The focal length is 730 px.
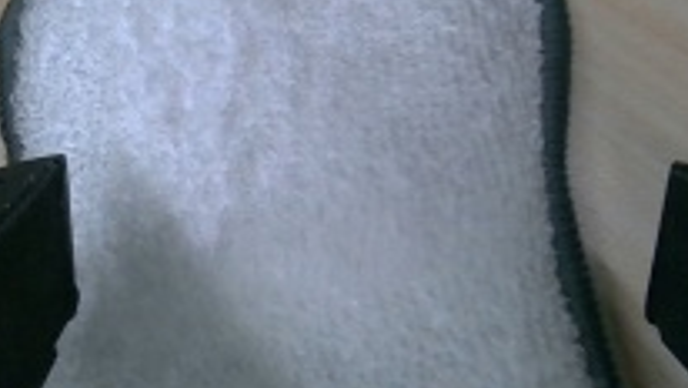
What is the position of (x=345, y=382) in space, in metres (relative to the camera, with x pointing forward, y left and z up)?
(0.111, 0.000, -0.028)

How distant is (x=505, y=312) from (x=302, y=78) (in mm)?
51

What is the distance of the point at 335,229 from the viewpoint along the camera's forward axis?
118 millimetres

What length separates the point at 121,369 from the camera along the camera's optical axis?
0.110 m

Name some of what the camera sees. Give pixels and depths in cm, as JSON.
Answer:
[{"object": "cloth", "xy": [302, 125], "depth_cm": 12.3}]

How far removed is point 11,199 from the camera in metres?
0.077

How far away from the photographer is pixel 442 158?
12.1cm

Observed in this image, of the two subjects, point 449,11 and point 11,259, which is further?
point 449,11

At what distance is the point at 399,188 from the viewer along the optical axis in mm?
119

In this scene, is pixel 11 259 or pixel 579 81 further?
pixel 579 81

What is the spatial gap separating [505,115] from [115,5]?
7.4cm

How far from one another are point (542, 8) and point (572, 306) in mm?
52

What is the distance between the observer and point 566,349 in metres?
0.111

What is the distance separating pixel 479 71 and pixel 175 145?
2.12 inches

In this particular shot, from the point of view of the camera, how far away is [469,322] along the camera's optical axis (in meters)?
0.113

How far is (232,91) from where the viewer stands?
0.413 ft

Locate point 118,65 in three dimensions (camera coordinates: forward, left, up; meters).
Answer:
(0.129, 0.041, 0.024)
